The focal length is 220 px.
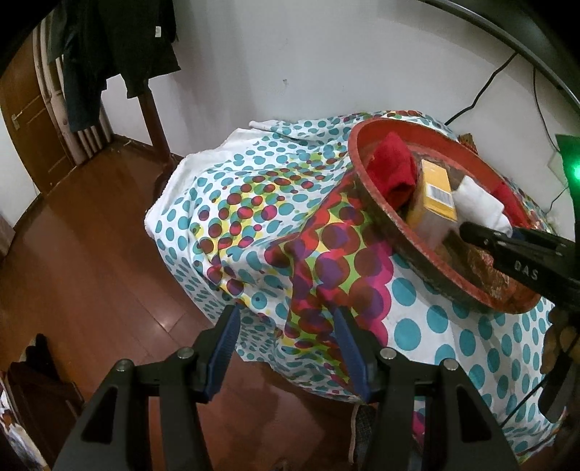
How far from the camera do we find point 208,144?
2.939 ft

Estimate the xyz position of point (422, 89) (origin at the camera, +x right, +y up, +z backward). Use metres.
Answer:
(0.304, 0.359, -0.329)

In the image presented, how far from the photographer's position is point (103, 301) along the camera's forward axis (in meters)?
0.728

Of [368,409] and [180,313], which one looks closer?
[368,409]

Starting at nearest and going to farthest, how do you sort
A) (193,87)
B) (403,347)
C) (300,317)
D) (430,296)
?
1. (403,347)
2. (430,296)
3. (300,317)
4. (193,87)

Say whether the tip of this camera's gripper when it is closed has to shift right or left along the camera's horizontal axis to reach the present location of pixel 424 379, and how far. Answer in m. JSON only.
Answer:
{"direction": "right", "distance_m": 0.051}

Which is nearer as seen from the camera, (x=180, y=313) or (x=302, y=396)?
(x=302, y=396)

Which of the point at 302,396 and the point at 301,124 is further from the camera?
the point at 302,396

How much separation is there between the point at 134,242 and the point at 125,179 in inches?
25.39

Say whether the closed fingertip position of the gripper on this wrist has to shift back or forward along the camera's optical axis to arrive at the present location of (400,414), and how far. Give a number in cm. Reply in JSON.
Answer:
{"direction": "back", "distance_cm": 8.6}

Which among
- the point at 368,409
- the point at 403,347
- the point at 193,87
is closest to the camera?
the point at 403,347

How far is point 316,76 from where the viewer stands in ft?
1.479

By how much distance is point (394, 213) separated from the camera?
0.496ft

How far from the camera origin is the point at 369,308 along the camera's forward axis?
0.153m

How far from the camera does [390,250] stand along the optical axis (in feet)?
0.589

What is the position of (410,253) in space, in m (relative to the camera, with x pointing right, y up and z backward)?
(0.095, -0.003, -0.152)

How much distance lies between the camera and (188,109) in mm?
788

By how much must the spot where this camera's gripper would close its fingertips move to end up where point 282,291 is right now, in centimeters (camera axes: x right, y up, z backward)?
(-0.4, -1.3, -12.0)

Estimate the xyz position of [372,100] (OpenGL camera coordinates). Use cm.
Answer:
(21.1, 36.6, -42.4)

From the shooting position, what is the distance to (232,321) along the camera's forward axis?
0.100 metres

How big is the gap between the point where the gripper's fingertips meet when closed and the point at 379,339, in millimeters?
77

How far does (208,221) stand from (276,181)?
0.131 meters

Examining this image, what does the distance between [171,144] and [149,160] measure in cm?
36.9

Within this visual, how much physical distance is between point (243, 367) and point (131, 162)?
160.5cm

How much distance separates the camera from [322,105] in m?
0.512

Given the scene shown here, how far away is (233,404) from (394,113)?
34.97 inches

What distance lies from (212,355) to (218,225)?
0.284 meters
